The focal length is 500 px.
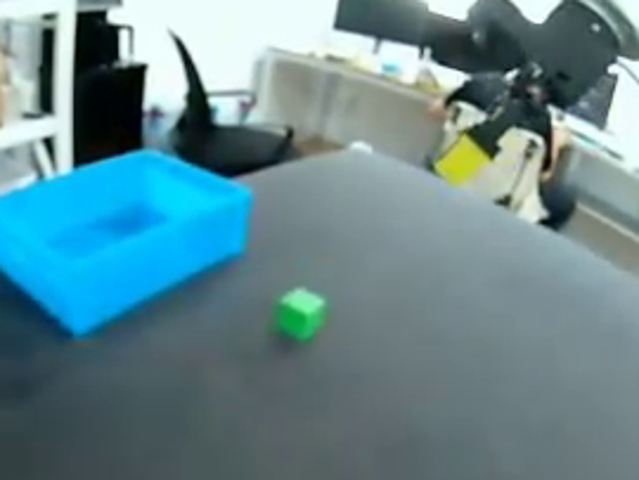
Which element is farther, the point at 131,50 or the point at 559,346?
the point at 131,50

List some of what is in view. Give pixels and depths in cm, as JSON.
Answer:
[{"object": "green cube", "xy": [304, 313], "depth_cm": 42.0}]

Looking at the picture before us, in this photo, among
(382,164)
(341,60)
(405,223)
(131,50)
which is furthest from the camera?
(341,60)

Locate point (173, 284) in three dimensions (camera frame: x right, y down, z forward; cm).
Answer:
(-14.0, 4.1, 46.6)

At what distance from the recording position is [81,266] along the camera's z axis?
351 millimetres

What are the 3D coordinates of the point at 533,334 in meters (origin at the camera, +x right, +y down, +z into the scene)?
(0.247, 0.099, 0.529)

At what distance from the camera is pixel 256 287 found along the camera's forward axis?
1.612 ft

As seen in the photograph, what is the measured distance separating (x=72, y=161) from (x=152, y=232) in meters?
1.518

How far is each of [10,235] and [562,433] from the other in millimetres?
524

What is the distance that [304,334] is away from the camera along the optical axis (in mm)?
428

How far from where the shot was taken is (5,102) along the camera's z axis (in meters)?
1.369

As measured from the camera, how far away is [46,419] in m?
0.289

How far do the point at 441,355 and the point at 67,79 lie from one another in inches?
56.76

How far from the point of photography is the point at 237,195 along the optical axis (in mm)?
505

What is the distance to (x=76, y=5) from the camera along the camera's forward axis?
1.591 m

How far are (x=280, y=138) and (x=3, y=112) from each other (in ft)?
3.198

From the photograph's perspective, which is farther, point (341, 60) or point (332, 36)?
point (332, 36)

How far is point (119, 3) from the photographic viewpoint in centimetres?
172.9
